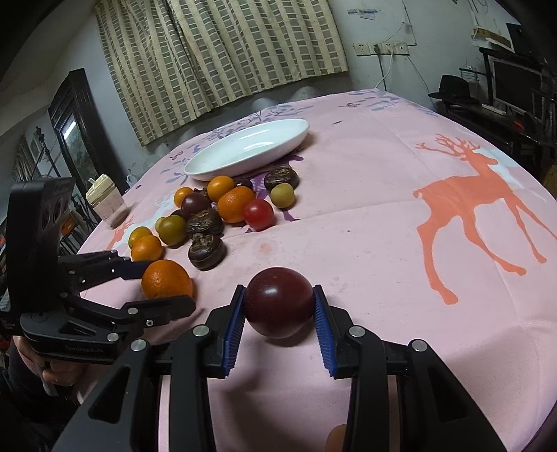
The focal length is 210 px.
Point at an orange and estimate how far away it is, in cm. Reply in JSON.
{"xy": [165, 278], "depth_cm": 14.3}
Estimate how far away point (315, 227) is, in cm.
18.1
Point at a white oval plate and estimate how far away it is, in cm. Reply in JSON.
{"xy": [252, 148], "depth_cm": 42.5}
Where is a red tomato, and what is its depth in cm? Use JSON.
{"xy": [258, 212], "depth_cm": 19.8}
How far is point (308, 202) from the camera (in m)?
0.219
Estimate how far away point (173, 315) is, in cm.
12.9
